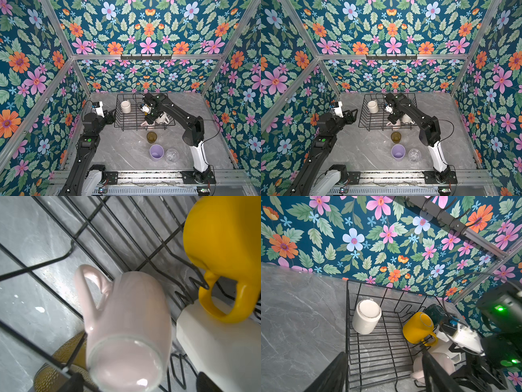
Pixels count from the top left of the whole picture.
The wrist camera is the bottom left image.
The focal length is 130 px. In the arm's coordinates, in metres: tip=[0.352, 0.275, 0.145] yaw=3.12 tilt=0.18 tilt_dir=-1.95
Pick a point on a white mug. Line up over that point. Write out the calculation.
White mug: pixel (239, 353)
Going straight down, the gripper lands at: (136, 380)
Offset right in the image: about 0.083 m
Offset up in the image: about 0.010 m
Image right, in the arm's axes = (cos(yaw), sin(yaw)) = (cos(3.12), sin(3.12)) = (-1.000, 0.022)
Image up, in the arm's axes = (-sin(yaw), cos(yaw)) = (-0.022, -1.000)
Move = offset right * image right + offset up * image up = 0.083 * (-1.000, 0.022) + 0.010 * (-0.022, -1.000) = (-0.083, -0.008) m
Goal = tip + move = (0.352, 0.275) + (-0.083, -0.008) = (0.269, 0.267) m
Length of the move = sqrt((-0.083)^2 + (-0.008)^2) = 0.083 m
Lined up before the move (within 0.02 m)? 0.083 >= 0.02, so no
